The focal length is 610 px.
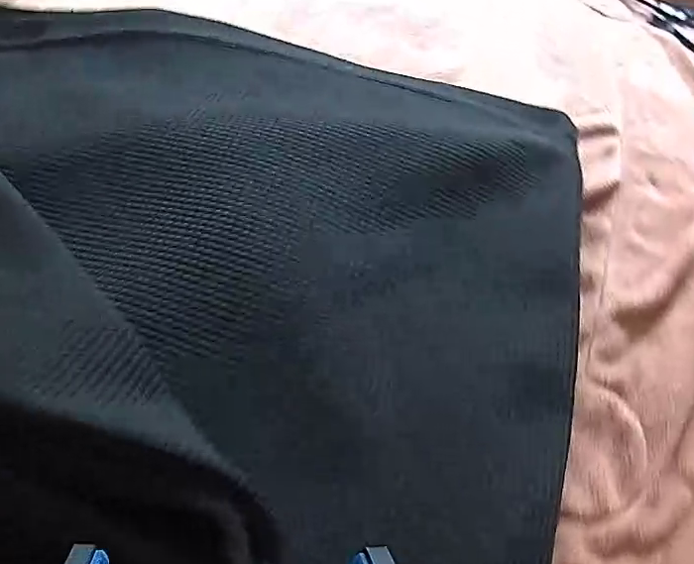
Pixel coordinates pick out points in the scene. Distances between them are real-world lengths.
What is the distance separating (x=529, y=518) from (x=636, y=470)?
48mm

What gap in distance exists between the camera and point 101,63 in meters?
0.25

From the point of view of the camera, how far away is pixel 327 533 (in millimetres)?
162

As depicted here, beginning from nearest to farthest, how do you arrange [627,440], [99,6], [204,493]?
[204,493], [627,440], [99,6]

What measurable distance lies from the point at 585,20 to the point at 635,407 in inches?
12.38

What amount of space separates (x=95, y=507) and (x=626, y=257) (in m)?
0.23

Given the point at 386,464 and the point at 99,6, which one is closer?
the point at 386,464

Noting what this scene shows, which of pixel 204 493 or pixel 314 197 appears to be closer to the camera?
pixel 204 493

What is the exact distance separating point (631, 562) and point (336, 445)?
10.2 centimetres

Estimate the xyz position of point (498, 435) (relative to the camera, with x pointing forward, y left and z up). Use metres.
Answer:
(0.186, -0.048, -0.045)

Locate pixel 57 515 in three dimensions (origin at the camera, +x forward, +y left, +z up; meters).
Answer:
(0.144, 0.076, -0.060)

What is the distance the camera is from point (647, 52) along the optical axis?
39.9cm

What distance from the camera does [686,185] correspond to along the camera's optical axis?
0.993 feet

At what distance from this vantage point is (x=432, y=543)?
163 mm

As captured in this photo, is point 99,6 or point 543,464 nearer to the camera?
point 543,464

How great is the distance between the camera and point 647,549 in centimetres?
17.2

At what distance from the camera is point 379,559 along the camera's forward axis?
4.21 inches

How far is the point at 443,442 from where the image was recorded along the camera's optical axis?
0.18 meters

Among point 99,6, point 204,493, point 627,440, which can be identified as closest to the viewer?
point 204,493

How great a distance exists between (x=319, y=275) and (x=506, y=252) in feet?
0.25

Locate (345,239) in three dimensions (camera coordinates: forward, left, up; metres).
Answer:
(0.213, 0.000, 0.014)

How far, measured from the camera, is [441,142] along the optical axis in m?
0.25

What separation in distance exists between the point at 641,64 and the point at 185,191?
337 mm
